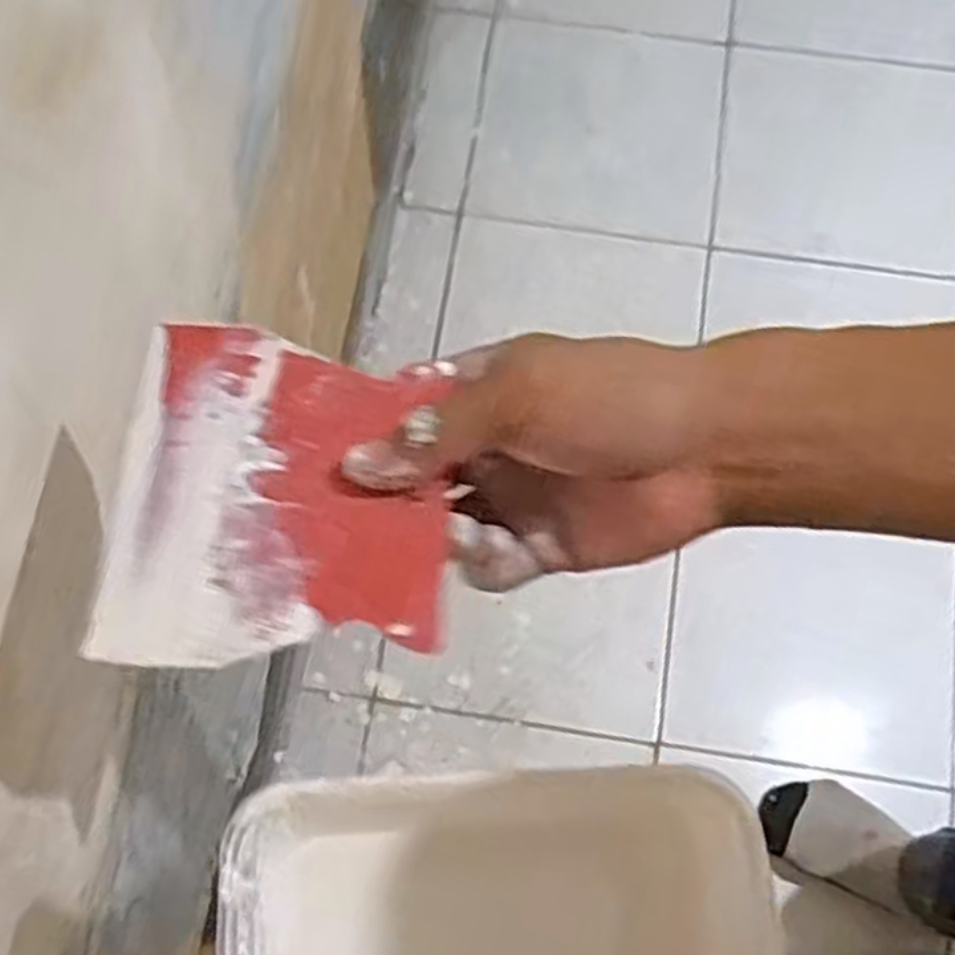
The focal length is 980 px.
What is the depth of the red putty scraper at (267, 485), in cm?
32.4
